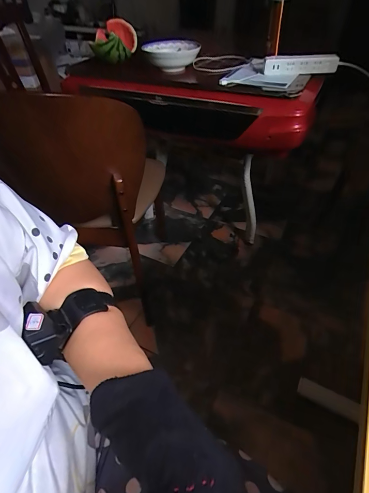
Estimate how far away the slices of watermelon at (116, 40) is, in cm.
106.8
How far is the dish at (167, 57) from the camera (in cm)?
103.8
